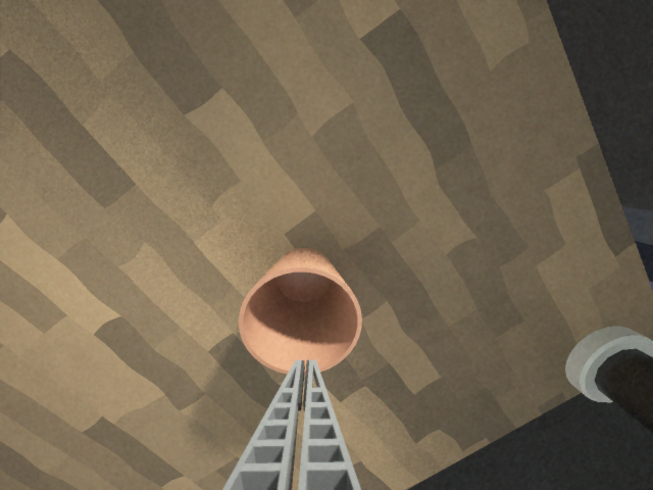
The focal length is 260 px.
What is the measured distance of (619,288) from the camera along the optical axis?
0.922 feet

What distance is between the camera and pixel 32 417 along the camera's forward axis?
282mm

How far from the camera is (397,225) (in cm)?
24.6

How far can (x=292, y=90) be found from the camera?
209 millimetres

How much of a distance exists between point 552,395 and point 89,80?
22.09 inches

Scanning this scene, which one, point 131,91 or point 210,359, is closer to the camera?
point 131,91

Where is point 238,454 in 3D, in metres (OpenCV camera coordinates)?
(-0.106, 0.251, 0.315)

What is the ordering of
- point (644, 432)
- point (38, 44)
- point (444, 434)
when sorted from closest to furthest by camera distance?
point (38, 44)
point (444, 434)
point (644, 432)

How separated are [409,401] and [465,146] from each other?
282 millimetres

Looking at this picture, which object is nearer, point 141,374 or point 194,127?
point 194,127

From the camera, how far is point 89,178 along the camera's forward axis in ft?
0.718

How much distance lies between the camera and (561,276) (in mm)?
273

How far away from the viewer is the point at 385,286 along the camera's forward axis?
264 mm

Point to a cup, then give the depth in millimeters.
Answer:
[300,313], 243 millimeters

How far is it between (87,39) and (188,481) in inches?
18.07

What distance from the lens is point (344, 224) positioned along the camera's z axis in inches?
9.56

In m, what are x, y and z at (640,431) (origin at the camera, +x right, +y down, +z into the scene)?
(0.465, 0.276, 0.390)

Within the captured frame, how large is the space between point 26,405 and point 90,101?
320 mm
